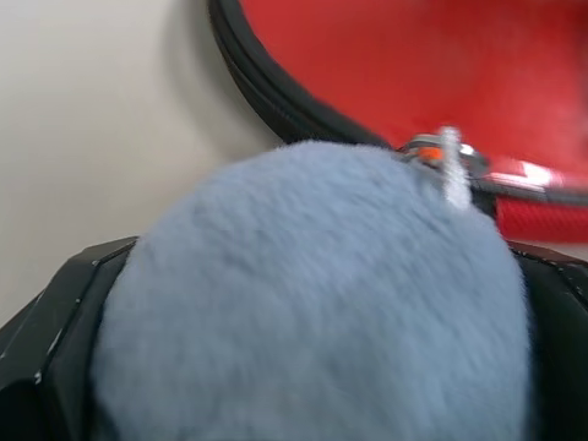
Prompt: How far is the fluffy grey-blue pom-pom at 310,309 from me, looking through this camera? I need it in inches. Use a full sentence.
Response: The fluffy grey-blue pom-pom at 310,309 is at a depth of 2.6 inches.

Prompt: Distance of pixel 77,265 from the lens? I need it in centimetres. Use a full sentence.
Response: The range from the camera to pixel 77,265 is 7.5 centimetres.

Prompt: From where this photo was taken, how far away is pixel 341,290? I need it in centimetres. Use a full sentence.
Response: From the viewpoint of this photo, pixel 341,290 is 6.7 centimetres away.

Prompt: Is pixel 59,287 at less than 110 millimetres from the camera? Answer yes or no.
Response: yes

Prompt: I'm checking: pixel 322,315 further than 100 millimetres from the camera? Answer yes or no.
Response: no

